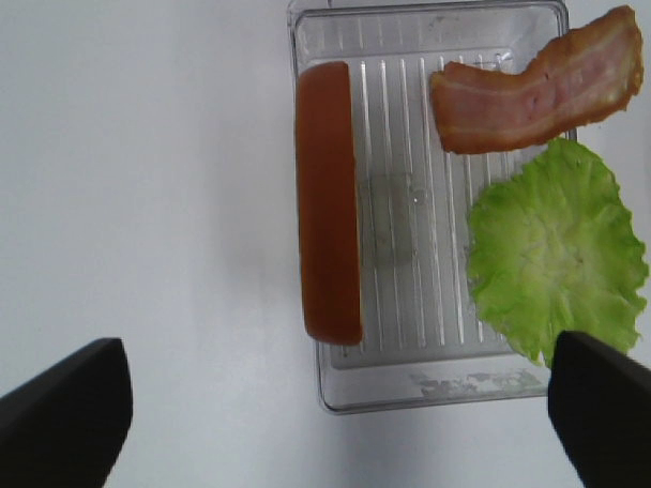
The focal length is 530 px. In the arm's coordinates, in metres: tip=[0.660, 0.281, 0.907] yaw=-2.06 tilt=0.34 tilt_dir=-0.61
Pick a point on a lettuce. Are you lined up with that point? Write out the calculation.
Lettuce: pixel (558, 264)
Where the gripper would land: (329, 323)
Error right in the image ≈ 0.119 m
Error up in the image ≈ 0.012 m
Image right, in the arm's axes = (cos(yaw), sin(yaw)) = (cos(-2.06), sin(-2.06)) = (-0.470, -0.883)
Image up, in the arm's axes = (-sin(yaw), cos(yaw)) = (0.883, -0.470)
Move = error right · image right + error up · image up = 0.119 · (-0.470, -0.883) + 0.012 · (0.883, -0.470) = (-0.045, -0.111) m
Target = tip + move = (0.660, 0.281) + (-0.045, -0.111) = (0.615, 0.170) m
Length of the move = √((-0.045)² + (-0.111)²) = 0.120 m
Lined up (within 0.02 m)? 0.120 ≥ 0.02, so no
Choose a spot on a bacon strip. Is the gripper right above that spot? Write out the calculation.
Bacon strip: pixel (584, 77)
Where the gripper would land: (329, 323)
Error right in the image ≈ 0.116 m
Error up in the image ≈ 0.100 m
Image right, in the arm's axes = (cos(yaw), sin(yaw)) = (cos(-2.06), sin(-2.06)) = (-0.470, -0.883)
Image up, in the arm's axes = (-sin(yaw), cos(yaw)) = (0.883, -0.470)
Move = error right · image right + error up · image up = 0.116 · (-0.470, -0.883) + 0.100 · (0.883, -0.470) = (0.034, -0.149) m
Target = tip + move = (0.660, 0.281) + (0.034, -0.149) = (0.694, 0.132) m
Length of the move = √(0.034² + (-0.149)²) = 0.153 m
Lined up (within 0.02 m)? 0.153 ≥ 0.02, so no
